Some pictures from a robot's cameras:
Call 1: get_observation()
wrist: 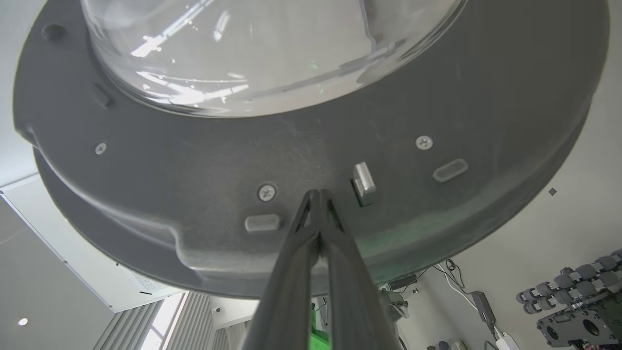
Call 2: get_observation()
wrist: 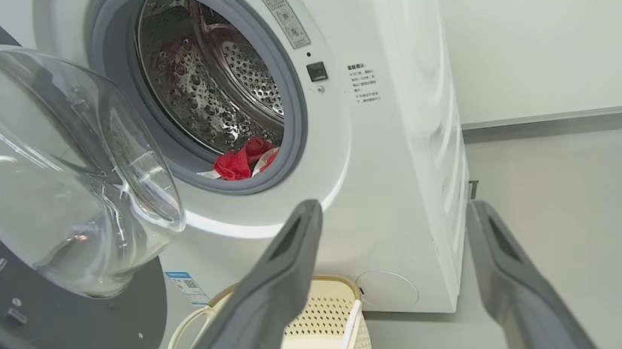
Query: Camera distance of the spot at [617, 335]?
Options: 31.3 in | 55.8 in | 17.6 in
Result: 17.6 in
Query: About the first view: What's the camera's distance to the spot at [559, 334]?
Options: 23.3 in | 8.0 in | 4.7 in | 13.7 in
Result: 23.3 in
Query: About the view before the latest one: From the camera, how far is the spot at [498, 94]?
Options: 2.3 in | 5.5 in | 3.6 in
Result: 5.5 in
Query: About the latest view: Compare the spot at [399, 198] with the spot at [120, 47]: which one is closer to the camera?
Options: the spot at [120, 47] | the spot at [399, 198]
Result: the spot at [399, 198]
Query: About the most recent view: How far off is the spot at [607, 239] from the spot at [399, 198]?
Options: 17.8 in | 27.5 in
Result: 17.8 in
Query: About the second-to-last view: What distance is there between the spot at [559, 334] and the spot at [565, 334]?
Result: 0.8 in
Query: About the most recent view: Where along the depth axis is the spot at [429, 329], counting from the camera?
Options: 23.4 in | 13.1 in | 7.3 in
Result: 23.4 in
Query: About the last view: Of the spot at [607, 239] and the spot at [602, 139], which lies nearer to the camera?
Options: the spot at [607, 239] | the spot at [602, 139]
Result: the spot at [607, 239]
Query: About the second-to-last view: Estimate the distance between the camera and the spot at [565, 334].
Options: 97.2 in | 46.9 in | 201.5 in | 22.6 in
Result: 22.6 in
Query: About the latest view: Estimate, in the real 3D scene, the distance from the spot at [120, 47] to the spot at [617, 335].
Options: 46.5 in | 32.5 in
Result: 32.5 in
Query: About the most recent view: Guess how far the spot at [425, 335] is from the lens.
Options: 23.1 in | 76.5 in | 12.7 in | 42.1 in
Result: 23.1 in
